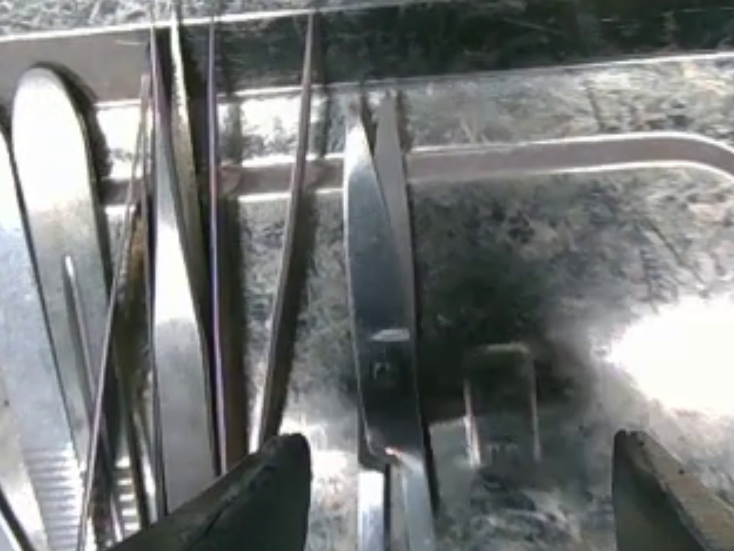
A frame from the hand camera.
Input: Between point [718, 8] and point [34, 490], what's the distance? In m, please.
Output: My estimate is 0.153 m.
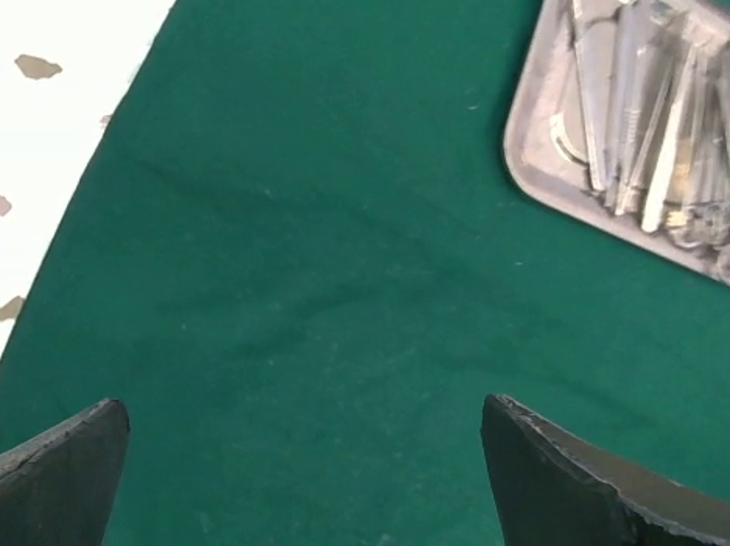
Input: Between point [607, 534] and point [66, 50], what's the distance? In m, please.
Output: My estimate is 0.296 m.
